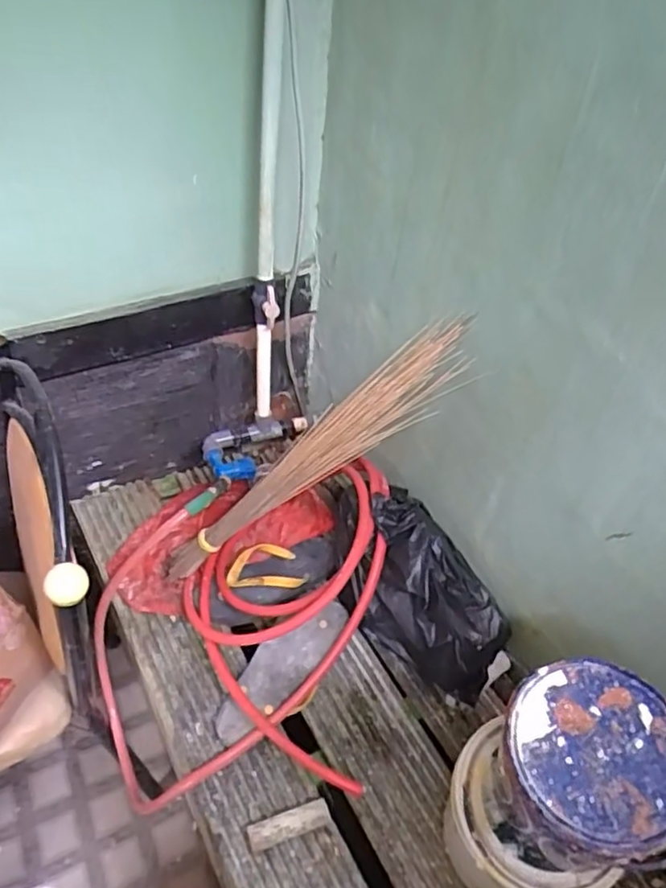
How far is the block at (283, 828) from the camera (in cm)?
81.5
